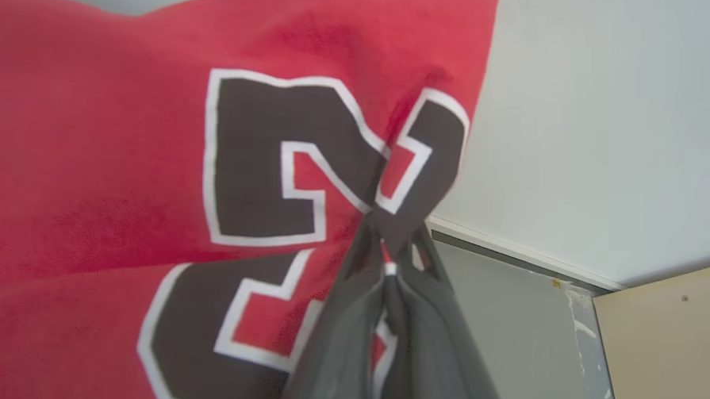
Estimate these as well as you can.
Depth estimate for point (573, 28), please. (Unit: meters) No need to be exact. It's roughly 0.36 meters from the lens.
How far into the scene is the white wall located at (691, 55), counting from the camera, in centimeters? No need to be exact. It's roughly 36 centimeters from the lens.
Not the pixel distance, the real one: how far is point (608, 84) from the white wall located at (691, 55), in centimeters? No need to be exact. I get 8 centimeters.
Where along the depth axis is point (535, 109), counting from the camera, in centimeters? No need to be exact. 44 centimeters from the camera.
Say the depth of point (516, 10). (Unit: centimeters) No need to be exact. The depth is 36 centimeters.
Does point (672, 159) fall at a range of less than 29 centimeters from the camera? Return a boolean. false
